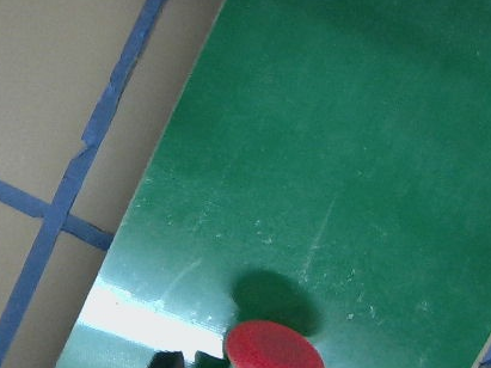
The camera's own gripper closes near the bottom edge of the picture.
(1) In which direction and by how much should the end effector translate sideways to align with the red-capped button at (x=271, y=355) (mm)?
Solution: 26 left
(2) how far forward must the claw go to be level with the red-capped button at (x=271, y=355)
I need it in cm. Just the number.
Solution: 4.6
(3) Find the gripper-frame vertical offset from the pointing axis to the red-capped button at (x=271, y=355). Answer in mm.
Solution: 21 down
